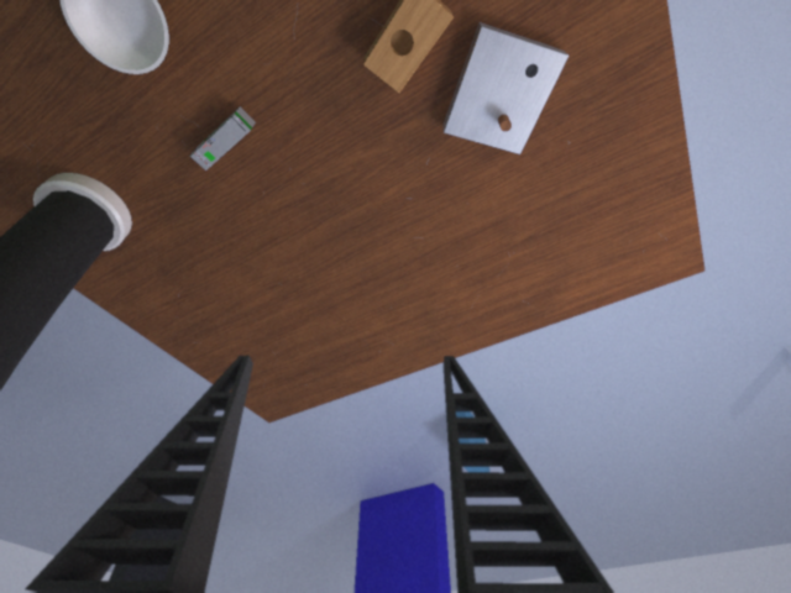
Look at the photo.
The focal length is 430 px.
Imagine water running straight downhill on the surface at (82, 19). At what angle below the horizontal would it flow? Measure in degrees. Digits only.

52

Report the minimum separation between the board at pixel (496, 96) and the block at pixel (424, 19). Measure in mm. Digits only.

25

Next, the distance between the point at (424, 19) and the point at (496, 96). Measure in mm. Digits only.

91

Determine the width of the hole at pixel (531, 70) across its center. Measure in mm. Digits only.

11

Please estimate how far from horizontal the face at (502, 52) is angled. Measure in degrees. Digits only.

0

